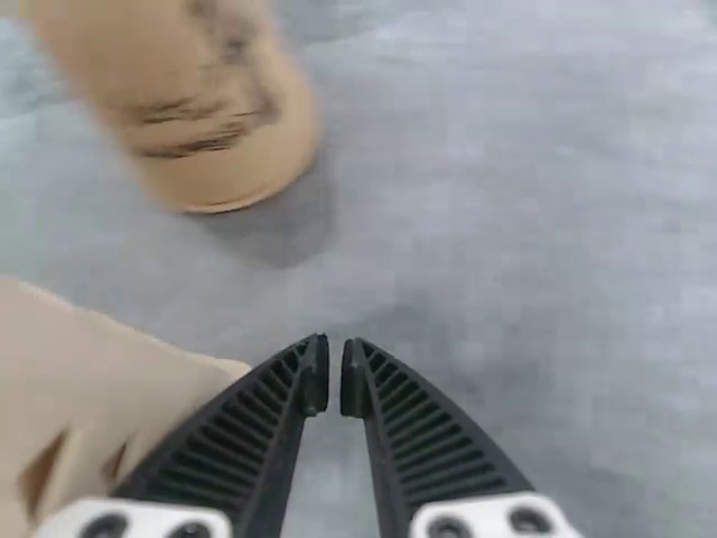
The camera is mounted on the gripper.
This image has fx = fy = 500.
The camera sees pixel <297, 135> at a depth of 16.9 centimeters.
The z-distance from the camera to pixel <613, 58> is 18.7 centimeters.
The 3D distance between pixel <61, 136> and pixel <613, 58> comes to 21.1 centimeters.
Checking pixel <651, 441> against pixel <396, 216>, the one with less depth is pixel <651, 441>.
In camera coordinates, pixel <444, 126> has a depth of 18.4 centimeters.
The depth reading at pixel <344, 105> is 19.0 centimeters.
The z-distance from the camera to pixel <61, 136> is 19.6 centimeters.
